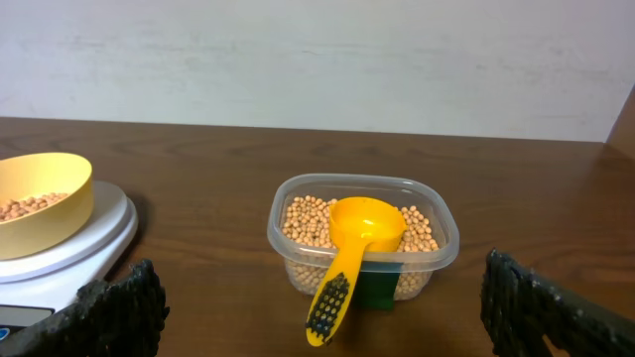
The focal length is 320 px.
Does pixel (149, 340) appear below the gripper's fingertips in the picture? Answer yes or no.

yes

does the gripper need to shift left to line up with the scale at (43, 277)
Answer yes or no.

yes

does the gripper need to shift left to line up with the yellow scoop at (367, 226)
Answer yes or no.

no

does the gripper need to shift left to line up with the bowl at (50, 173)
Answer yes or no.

yes

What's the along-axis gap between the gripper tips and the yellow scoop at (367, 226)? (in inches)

7

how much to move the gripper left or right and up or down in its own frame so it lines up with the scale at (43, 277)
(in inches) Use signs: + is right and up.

[-9, -5]

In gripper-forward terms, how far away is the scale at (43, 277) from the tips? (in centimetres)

14

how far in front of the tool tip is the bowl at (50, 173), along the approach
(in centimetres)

23

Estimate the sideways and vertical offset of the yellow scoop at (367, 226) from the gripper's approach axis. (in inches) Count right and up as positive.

[2, -3]

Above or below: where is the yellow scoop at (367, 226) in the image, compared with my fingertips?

above

